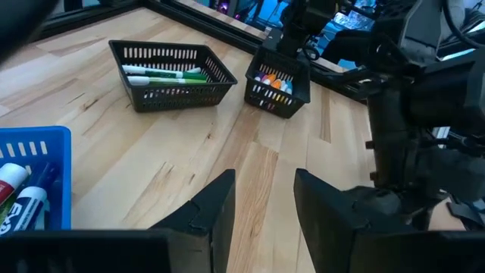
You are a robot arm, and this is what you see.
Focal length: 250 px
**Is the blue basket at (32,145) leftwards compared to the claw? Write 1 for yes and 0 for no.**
1

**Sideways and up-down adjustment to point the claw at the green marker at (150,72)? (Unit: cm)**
14.8 cm left / 2.5 cm up

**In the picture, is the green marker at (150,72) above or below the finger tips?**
above

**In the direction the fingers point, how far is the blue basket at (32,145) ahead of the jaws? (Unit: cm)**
roughly 9.4 cm

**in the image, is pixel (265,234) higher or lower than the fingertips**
lower

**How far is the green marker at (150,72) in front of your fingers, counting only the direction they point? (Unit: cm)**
roughly 27.0 cm

